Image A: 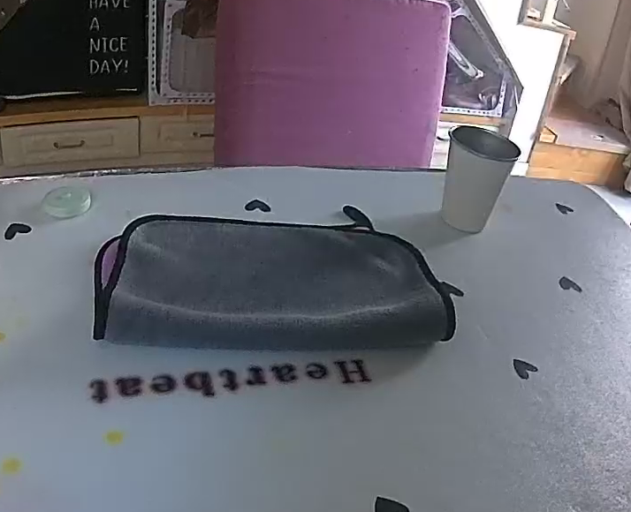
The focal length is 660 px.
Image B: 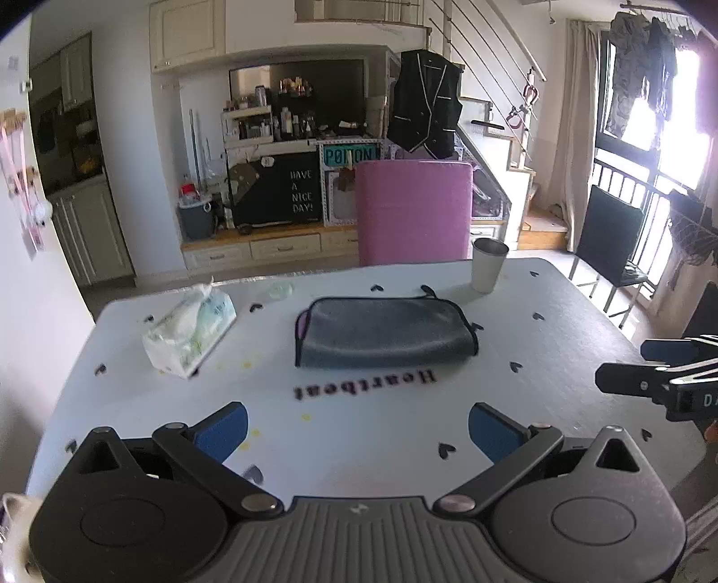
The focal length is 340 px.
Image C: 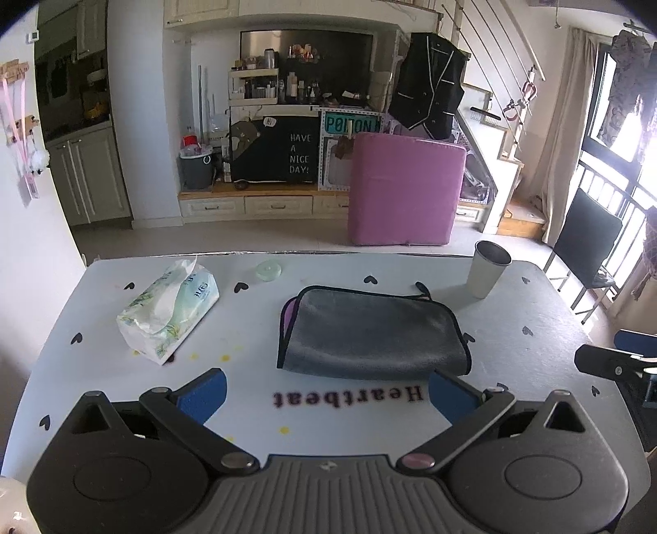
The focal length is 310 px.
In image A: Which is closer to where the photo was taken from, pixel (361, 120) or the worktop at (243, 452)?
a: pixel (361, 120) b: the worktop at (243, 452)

b: the worktop at (243, 452)

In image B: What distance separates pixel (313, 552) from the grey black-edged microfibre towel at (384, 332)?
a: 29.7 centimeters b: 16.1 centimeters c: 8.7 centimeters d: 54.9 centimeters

d: 54.9 centimeters

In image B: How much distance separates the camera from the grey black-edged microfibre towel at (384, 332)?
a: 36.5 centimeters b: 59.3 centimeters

b: 59.3 centimeters

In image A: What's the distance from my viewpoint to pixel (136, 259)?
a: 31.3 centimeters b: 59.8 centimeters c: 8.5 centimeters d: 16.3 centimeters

b: 59.8 centimeters

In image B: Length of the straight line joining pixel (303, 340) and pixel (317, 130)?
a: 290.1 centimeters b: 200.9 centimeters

b: 200.9 centimeters

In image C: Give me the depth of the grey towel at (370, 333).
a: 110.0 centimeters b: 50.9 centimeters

b: 50.9 centimeters

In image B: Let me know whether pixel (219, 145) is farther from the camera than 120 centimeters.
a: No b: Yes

b: Yes

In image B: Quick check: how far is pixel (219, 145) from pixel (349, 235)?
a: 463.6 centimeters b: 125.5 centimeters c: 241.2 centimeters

b: 125.5 centimeters

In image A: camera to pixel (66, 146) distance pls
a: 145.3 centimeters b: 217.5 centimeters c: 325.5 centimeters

b: 217.5 centimeters

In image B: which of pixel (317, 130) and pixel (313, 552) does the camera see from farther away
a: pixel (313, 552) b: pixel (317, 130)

b: pixel (317, 130)

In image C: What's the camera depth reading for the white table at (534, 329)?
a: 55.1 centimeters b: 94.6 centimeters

a: 55.1 centimeters

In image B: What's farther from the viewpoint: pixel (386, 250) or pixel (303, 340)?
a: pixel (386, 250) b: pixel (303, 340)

a: pixel (386, 250)

